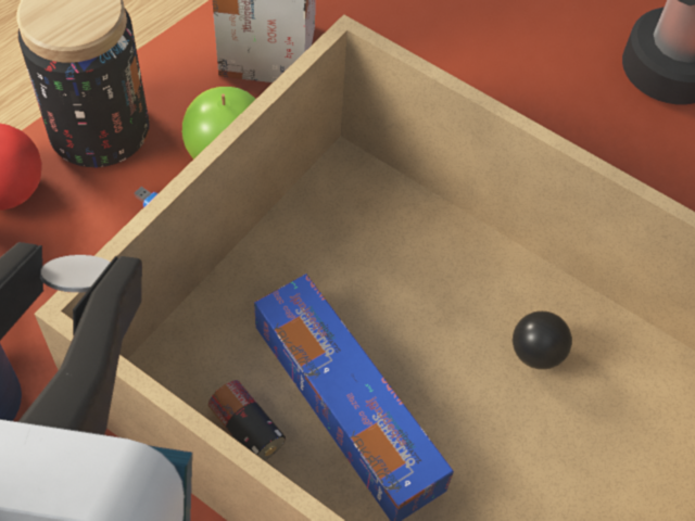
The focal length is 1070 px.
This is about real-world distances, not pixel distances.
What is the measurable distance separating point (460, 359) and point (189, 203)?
21.6cm

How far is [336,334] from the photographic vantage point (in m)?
0.701

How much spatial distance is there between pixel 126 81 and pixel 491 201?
27.4 cm

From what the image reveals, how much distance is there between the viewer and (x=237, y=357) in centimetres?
73.0

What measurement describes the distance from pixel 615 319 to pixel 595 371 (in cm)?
4.5

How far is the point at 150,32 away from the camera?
173.5 cm

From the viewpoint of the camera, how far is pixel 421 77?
28.43 inches

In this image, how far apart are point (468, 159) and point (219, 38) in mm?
222

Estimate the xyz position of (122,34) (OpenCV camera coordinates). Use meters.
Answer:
(-0.153, -0.154, 0.725)

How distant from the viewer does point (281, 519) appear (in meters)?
0.589

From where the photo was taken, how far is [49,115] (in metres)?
0.766

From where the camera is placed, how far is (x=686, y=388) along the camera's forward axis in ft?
2.408

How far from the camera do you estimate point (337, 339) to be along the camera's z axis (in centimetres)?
69.9

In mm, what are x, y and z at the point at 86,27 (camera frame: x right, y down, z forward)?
(-174, -156, 710)

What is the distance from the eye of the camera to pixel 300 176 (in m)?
0.810

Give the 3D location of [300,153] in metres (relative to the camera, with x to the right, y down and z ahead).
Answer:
(-0.035, -0.079, 0.786)

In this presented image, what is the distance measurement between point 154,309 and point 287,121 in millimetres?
158
